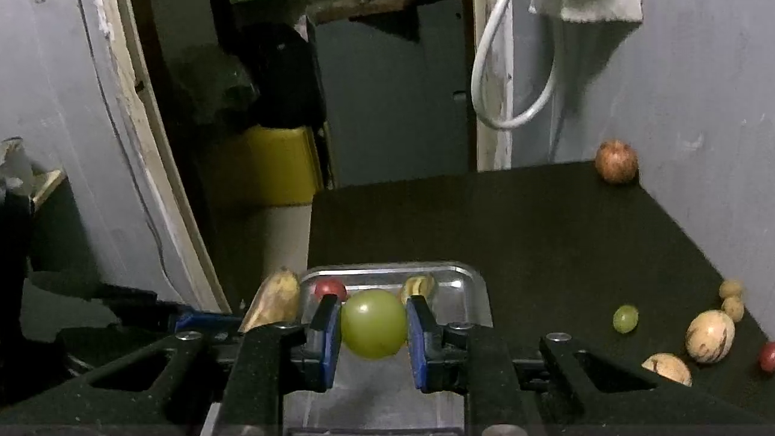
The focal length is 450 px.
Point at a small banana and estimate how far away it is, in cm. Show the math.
Pixel: (276, 301)
Edges: (255, 295), (296, 317)
Span in the image = √((296 - 255)² + (317 - 295)²) = 47 px
Actual span ≈ 2.8 cm
Depth = focal length × actual span / span in the image = 450 × 2.8 / 47 = 26.8 cm
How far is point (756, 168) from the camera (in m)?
0.342
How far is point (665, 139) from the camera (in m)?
0.505
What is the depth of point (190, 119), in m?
1.638
